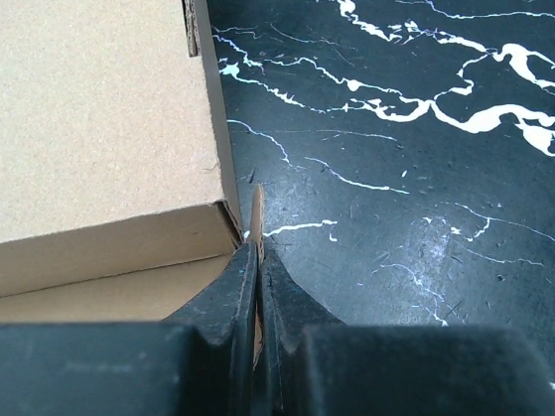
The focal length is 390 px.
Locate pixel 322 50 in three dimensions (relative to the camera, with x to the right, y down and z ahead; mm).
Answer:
(25, -90, 223)

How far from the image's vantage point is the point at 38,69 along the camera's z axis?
147mm

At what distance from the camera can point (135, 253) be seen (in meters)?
0.159

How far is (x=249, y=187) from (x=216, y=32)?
102 millimetres

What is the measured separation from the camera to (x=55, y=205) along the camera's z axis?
0.419 feet

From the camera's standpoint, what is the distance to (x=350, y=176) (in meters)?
0.196

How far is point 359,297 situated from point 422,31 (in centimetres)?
15.7

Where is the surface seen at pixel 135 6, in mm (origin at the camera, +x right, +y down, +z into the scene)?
(-58, -82, 156)

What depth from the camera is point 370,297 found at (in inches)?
6.95

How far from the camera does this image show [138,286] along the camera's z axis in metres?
0.182

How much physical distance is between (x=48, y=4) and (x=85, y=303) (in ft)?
0.434

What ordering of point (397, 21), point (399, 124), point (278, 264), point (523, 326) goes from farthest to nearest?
point (397, 21) > point (399, 124) > point (523, 326) > point (278, 264)

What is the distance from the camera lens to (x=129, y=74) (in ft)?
0.473

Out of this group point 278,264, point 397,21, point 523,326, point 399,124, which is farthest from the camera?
point 397,21

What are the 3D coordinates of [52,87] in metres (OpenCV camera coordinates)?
(-0.086, -0.046, 0.144)

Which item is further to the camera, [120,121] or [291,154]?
[291,154]

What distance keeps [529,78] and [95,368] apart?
0.821 feet

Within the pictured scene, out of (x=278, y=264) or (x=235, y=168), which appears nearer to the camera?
(x=278, y=264)

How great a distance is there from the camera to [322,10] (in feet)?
0.763

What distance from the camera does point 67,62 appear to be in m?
0.147

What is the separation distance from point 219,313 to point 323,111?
0.150 metres

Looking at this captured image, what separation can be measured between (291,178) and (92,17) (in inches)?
4.40

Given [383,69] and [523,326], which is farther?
[383,69]
